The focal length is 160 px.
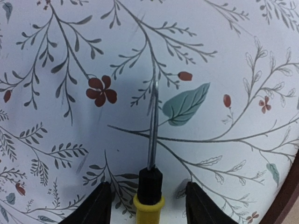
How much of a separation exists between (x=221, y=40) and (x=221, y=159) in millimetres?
77

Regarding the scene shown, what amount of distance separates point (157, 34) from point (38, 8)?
9.2cm

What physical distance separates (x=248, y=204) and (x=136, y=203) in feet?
0.312

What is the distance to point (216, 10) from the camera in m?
0.085

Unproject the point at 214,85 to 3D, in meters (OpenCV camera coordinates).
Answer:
(0.040, -0.015, 0.090)

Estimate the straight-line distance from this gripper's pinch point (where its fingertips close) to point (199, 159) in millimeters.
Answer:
38

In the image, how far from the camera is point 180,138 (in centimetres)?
9.2

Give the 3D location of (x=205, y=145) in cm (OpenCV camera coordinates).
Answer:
(3.5, 2.2, 9.3)

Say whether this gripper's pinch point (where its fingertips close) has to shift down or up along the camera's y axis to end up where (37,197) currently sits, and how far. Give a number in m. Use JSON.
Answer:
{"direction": "down", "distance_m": 0.021}

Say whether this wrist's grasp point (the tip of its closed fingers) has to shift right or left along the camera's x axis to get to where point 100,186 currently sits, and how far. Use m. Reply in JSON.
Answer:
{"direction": "left", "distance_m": 0.029}

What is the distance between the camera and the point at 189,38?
8.7cm

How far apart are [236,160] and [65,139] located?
0.114 m

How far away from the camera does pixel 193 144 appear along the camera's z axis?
9.3 centimetres

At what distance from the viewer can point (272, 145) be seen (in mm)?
94

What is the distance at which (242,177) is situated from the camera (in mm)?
96

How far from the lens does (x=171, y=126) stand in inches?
3.60

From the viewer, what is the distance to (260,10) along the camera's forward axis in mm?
84

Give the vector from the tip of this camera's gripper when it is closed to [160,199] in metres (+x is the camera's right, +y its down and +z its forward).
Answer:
(0.006, 0.000, -0.012)

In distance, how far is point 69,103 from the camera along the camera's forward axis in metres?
0.090

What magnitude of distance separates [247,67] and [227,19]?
0.112 ft

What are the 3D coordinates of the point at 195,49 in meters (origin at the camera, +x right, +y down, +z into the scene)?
(0.028, -0.036, 0.087)

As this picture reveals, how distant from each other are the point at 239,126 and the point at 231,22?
6.9 cm
